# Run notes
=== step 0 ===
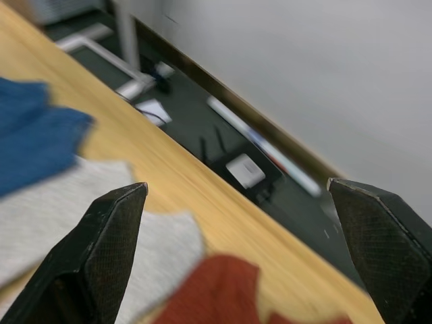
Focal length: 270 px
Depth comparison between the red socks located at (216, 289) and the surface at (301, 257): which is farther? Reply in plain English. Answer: Comparing how far the red socks located at (216, 289) and the surface at (301, 257) are from the camera, the farther is the surface at (301, 257).
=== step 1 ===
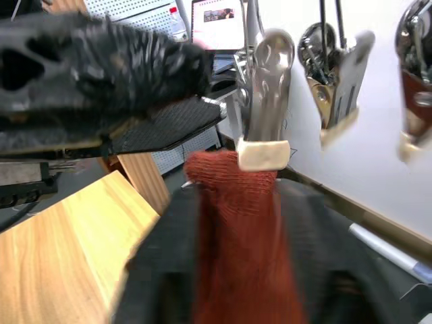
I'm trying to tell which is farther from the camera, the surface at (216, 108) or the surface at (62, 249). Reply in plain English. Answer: From the camera's viewpoint, the farther of the surface at (216, 108) and the surface at (62, 249) is the surface at (62, 249).
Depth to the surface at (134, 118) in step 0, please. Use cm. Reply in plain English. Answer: Measured from the camera, the surface at (134, 118) in step 0 is 32.0 centimeters away.
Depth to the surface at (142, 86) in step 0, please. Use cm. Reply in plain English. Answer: The camera is separated from the surface at (142, 86) in step 0 by 114.8 centimeters.
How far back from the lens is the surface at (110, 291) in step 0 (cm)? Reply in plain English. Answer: The scene depth at the surface at (110, 291) in step 0 is 7.0 centimeters.
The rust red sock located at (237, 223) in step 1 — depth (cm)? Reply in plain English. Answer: The rust red sock located at (237, 223) in step 1 has a depth from the camera of 9.5 centimeters.
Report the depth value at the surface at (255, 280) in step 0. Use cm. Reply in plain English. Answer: The camera is separated from the surface at (255, 280) in step 0 by 22.9 centimeters.
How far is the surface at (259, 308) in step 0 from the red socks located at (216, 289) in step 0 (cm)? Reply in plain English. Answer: The Euclidean distance from the surface at (259, 308) in step 0 to the red socks located at (216, 289) in step 0 measures 4.0 centimeters.
